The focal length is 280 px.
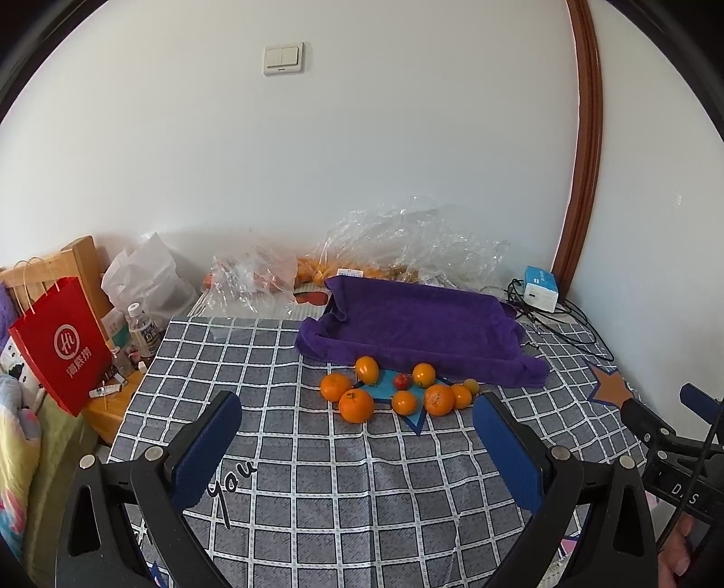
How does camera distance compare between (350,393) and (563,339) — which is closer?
(350,393)

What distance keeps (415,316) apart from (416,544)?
1.277 ft

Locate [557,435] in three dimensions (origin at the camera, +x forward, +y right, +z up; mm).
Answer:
(290, 282, -171)

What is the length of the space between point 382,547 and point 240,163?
0.723 metres

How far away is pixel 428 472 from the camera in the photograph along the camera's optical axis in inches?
10.56

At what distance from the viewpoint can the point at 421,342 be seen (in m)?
0.453

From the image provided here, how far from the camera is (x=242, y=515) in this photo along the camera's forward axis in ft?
0.688

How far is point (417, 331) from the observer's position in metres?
0.476

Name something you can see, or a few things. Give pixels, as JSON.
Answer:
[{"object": "red paper bag", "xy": [59, 343]}, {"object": "water bottle", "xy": [142, 329]}]

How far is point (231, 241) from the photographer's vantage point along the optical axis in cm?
63.1

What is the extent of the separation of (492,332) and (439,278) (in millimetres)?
167

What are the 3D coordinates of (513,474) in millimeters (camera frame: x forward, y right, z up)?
(69, 51, -52)

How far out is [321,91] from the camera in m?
0.456

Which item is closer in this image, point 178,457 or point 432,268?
point 178,457

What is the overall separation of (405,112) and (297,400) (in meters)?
0.603

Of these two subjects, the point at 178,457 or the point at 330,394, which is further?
the point at 330,394

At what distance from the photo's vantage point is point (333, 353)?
40.1 centimetres

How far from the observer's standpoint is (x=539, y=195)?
586 millimetres
